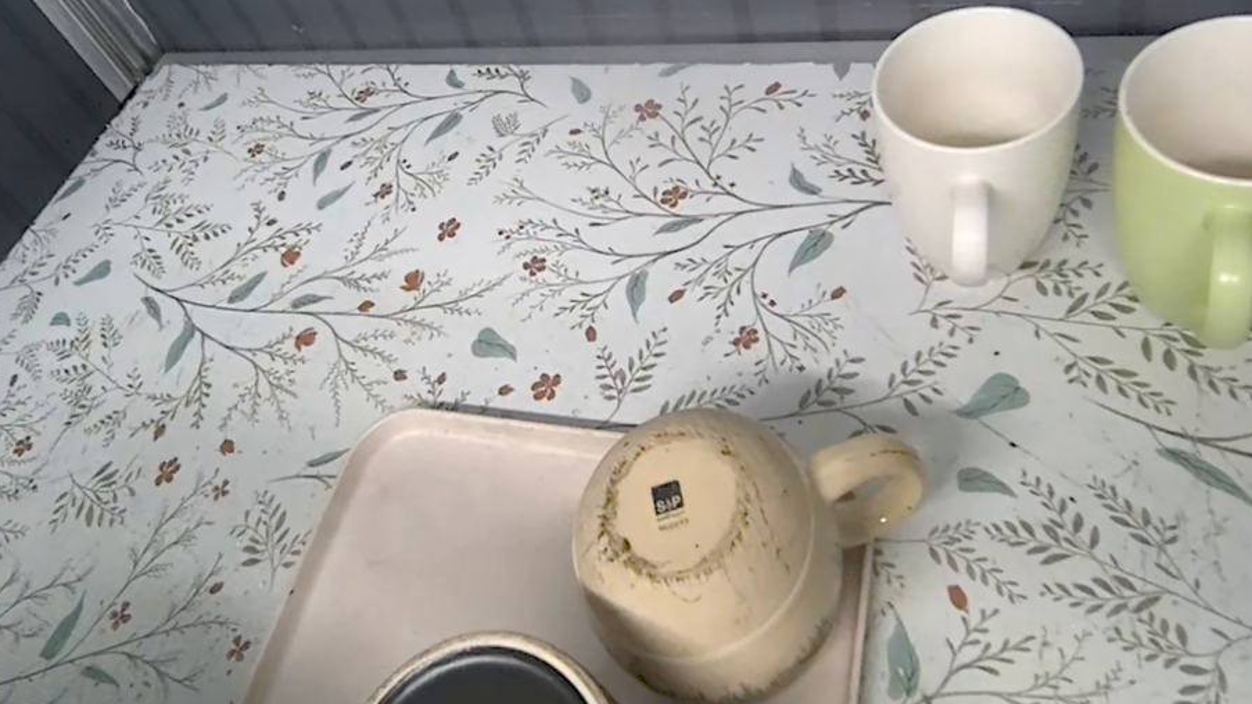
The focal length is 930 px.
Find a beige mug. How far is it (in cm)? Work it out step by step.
Pixel: (714, 555)
Edges: (604, 457), (838, 606)
Size in the image = √((838 - 604)² + (606 - 457)²) = 277 px
True size ≈ 9.5 cm
Distance = focal length · true size / size in the image = 930 · 9.5 / 277 = 31.9 cm
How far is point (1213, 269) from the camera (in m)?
0.321
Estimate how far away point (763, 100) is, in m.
0.564
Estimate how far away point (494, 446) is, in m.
0.476
